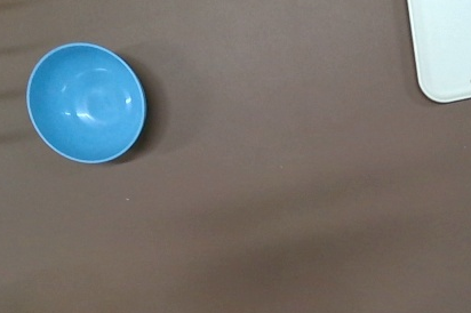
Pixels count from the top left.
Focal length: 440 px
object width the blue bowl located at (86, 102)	13.5 cm.
